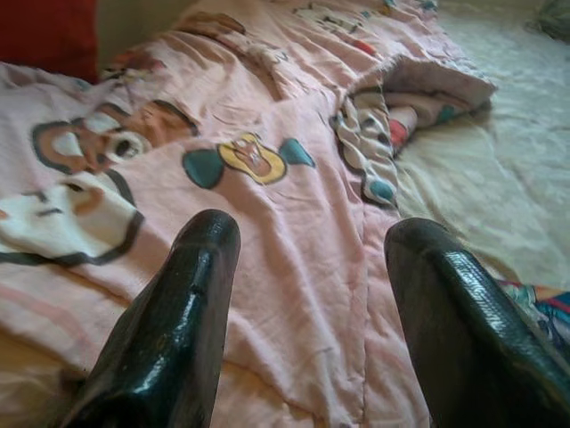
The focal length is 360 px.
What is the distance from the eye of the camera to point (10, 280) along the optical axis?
0.729ft

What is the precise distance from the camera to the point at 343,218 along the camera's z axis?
363 millimetres

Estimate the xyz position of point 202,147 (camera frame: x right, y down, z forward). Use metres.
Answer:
(-0.087, -0.068, 0.372)

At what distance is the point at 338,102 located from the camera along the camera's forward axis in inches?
20.44

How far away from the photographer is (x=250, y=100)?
1.772 feet

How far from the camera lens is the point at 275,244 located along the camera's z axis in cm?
31.9

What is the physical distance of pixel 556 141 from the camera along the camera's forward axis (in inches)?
24.32

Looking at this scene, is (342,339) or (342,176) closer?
(342,339)

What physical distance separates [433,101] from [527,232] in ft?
0.863

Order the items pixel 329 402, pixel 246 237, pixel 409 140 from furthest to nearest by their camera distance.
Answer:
1. pixel 409 140
2. pixel 246 237
3. pixel 329 402

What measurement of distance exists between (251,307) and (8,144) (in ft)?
0.955

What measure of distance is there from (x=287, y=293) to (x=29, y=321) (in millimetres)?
175

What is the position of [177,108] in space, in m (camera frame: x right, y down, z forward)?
(-0.149, -0.144, 0.491)

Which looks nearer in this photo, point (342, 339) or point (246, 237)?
point (342, 339)

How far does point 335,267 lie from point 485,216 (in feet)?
0.811

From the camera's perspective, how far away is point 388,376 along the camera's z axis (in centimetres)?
26.0

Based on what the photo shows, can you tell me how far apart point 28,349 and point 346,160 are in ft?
1.154

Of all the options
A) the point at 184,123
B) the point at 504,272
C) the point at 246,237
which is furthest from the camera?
the point at 184,123

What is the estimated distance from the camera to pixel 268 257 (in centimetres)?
31.3

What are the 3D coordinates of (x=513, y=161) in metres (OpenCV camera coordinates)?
(0.356, -0.081, 0.555)

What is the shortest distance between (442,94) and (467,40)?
51.0 centimetres

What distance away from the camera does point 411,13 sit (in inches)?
39.08

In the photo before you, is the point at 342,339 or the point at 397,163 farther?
the point at 397,163
